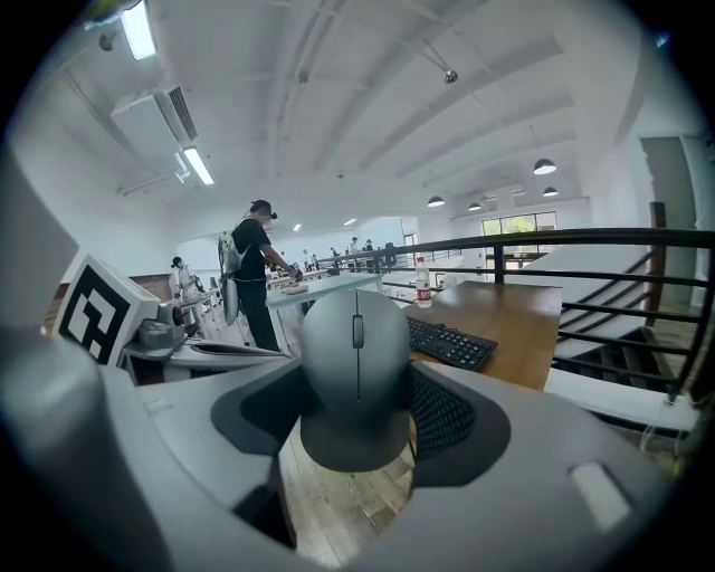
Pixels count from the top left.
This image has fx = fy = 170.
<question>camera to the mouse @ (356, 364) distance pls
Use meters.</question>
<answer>0.08 meters</answer>
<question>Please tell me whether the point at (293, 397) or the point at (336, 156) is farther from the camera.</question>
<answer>The point at (336, 156)</answer>
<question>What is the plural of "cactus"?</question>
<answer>Cacti or cactuses</answer>
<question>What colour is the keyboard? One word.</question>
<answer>Black</answer>
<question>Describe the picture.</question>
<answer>A gripper holds a computer mouse near a wooden desk in a bright white hall, with people standing at tables in the background.</answer>
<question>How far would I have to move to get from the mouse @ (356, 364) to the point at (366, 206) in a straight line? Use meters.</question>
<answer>5.41 meters</answer>
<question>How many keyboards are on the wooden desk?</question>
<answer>There is one keyboard on the wooden desk.</answer>
